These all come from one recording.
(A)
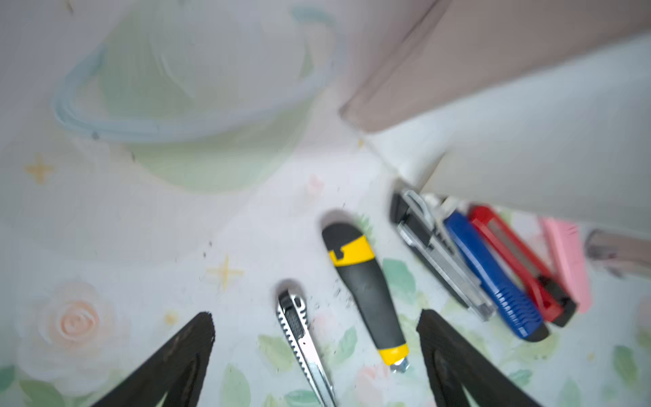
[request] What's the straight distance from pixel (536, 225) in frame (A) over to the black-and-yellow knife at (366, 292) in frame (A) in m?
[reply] 0.200 metres
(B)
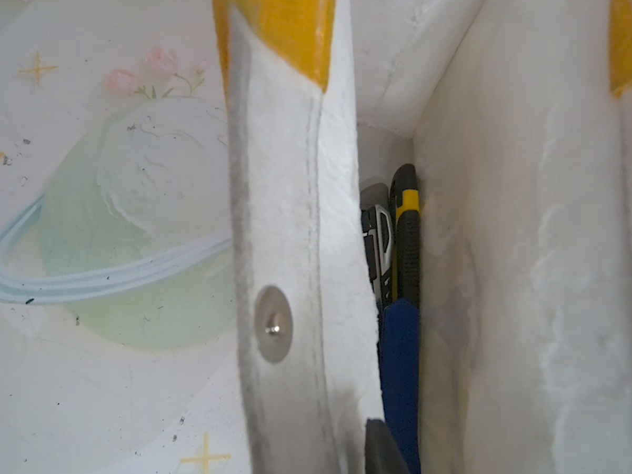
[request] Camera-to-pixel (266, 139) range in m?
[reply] 0.076 metres
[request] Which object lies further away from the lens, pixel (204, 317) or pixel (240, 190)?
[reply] Pixel (204, 317)
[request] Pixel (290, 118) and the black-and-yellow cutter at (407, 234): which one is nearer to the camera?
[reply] Pixel (290, 118)
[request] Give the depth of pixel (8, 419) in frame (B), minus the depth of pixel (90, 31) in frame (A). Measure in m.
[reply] 0.044 metres
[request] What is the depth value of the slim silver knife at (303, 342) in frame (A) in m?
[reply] 0.218 metres
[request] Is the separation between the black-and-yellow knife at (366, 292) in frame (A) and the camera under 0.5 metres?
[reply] Yes
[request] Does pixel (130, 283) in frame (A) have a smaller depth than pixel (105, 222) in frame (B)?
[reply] Yes
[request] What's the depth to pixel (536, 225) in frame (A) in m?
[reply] 0.245 metres
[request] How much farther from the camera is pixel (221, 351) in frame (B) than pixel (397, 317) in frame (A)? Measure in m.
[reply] 0.041 metres
